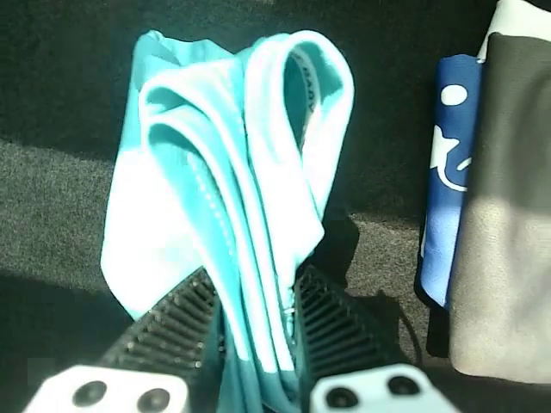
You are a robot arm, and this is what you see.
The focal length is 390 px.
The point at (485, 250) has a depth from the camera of 18 cm.
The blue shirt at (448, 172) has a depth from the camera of 20 cm.
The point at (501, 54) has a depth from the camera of 18 cm.
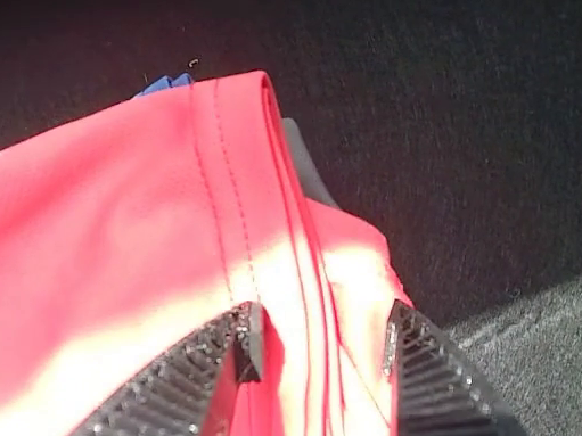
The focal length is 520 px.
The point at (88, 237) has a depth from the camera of 15 cm.
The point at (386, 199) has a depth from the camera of 22 cm.
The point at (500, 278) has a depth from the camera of 22 cm.
